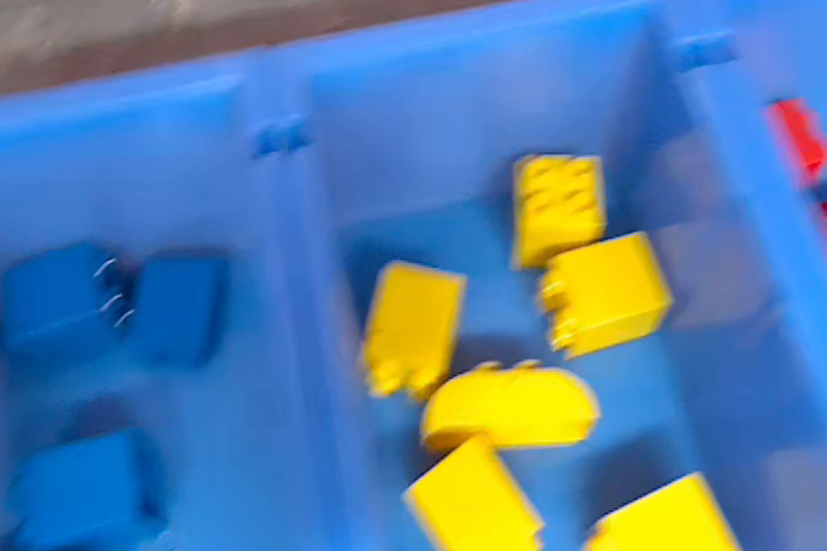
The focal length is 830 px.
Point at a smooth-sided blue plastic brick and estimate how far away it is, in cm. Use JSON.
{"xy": [77, 494], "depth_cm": 30.4}
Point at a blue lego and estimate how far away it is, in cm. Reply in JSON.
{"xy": [184, 285], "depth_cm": 35.5}
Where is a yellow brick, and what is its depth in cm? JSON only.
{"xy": [668, 546], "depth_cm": 29.2}
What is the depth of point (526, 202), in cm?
34.7
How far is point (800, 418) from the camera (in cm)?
25.0
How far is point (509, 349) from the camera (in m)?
0.357
